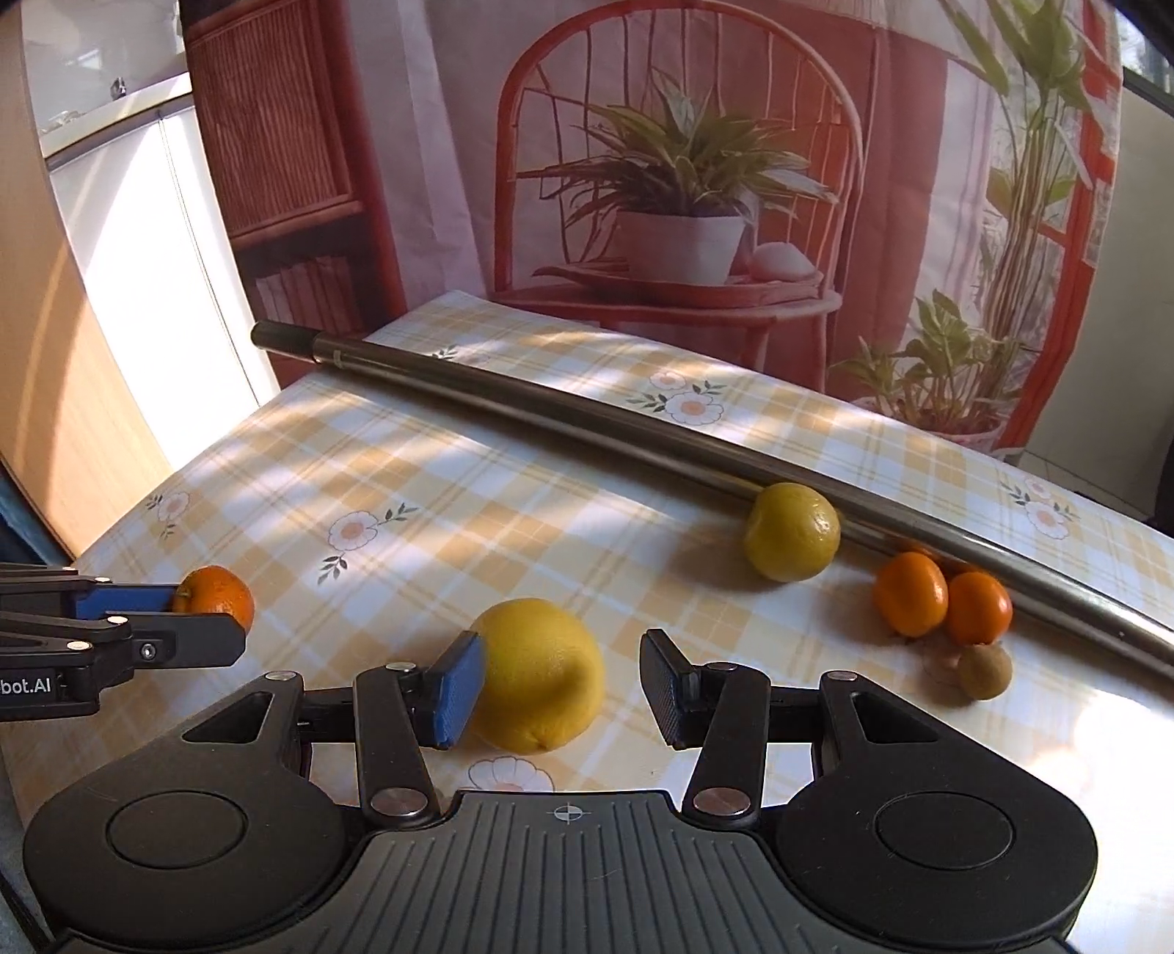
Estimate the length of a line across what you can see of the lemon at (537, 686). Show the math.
True size ~ 5.6 cm
Endpoints: (535, 752), (540, 599)
Size in pixels = sqrt((540 - 535)**2 + (752 - 599)**2) = 153 px
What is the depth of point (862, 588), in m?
0.246
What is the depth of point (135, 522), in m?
0.325
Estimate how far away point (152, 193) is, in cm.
71.9
